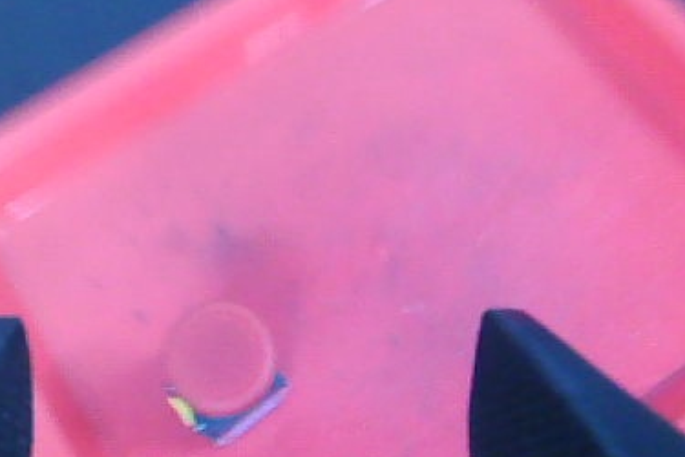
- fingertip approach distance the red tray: 12 inches
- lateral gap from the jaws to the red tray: right 4 inches
